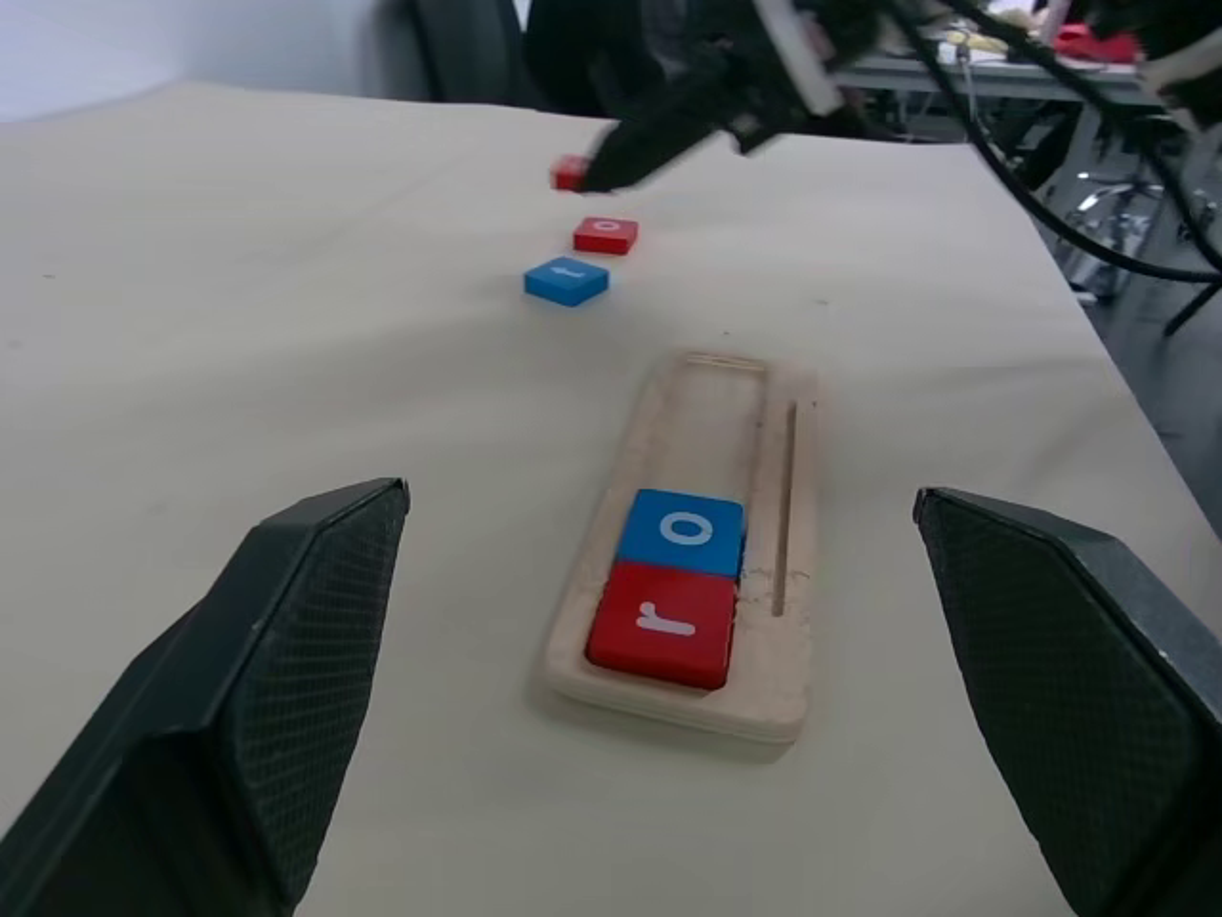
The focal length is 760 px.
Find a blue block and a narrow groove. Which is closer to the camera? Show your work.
Blue block: pixel (694, 533), depth ≈ 21.1 cm
Narrow groove: pixel (791, 415), depth ≈ 28.9 cm
Comparison: 21.1 < 28.9
Closer to the camera: blue block
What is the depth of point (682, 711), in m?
0.18
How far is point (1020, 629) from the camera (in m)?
0.08
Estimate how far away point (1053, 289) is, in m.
0.42
